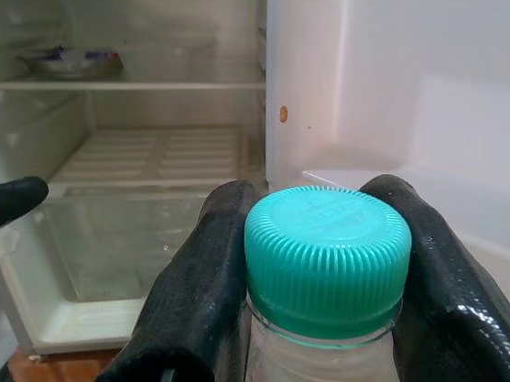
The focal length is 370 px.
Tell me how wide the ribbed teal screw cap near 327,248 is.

~2.9 centimetres

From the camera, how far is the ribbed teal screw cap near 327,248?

~6.1 centimetres

